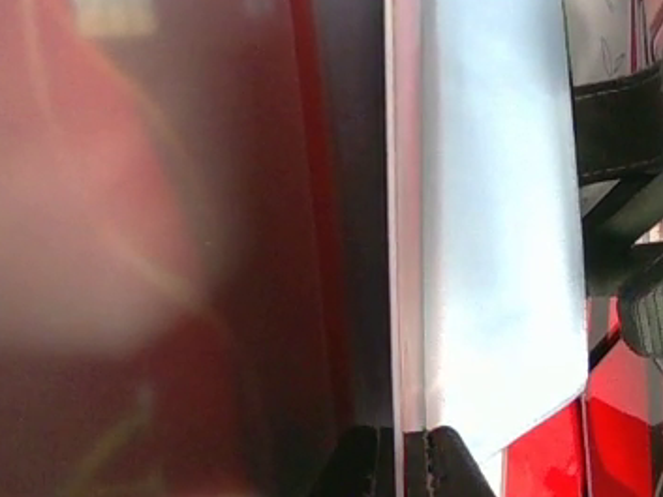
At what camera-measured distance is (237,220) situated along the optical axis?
109mm

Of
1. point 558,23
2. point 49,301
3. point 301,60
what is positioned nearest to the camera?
point 49,301

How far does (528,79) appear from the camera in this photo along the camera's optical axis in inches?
5.25

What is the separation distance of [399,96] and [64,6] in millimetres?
49

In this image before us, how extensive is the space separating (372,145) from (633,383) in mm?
120

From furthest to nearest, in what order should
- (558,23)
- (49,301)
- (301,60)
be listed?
1. (558,23)
2. (301,60)
3. (49,301)

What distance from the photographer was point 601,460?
0.643ft

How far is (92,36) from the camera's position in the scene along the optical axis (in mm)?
92

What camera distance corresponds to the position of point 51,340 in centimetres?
9.3

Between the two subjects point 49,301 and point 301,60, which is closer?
point 49,301

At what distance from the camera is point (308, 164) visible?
0.380ft

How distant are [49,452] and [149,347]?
1.6cm

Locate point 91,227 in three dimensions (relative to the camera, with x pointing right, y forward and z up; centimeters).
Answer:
(-2.7, 9.5, 0.3)

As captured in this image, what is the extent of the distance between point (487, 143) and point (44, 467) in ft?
0.253

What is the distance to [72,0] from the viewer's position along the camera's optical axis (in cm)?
8.9

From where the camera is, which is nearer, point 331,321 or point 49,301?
point 49,301

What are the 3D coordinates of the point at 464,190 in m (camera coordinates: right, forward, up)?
(0.021, 0.125, 0.009)

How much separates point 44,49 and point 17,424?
1.59 inches

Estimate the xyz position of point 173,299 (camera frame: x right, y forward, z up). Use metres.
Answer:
(-0.019, 0.104, -0.006)

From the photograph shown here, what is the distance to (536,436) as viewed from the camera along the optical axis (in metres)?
0.171

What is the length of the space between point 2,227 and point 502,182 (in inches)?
2.95

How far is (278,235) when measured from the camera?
11.4 centimetres

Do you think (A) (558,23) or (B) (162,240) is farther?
(A) (558,23)
